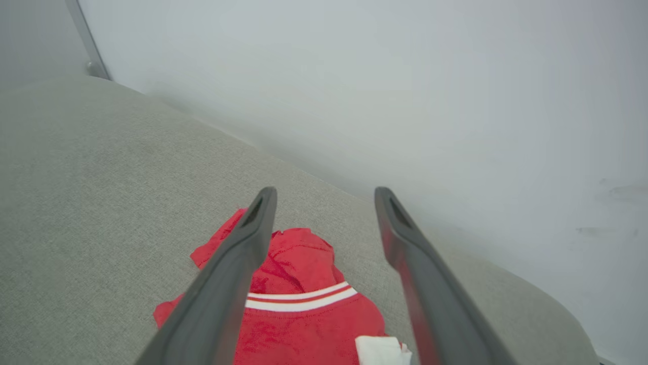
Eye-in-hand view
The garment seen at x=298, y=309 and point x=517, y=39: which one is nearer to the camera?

garment seen at x=298, y=309

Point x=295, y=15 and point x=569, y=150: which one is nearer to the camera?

point x=569, y=150

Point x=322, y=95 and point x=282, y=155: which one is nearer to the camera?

point x=322, y=95

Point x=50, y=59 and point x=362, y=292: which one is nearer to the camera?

point x=362, y=292

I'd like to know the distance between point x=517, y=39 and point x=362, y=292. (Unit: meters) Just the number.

0.396

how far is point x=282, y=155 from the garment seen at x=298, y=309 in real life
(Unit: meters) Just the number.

0.480

